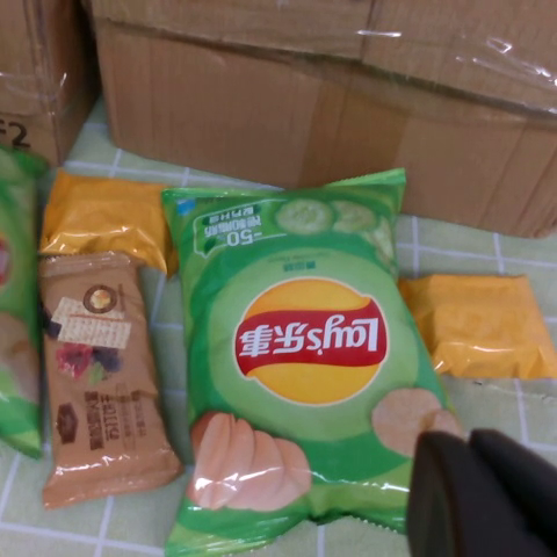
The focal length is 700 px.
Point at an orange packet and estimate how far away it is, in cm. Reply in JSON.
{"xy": [480, 324], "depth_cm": 35.8}
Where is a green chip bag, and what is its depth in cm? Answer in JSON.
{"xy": [316, 393], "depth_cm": 30.1}
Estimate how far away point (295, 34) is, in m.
0.354
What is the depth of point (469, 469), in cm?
9.9
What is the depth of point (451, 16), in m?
0.321
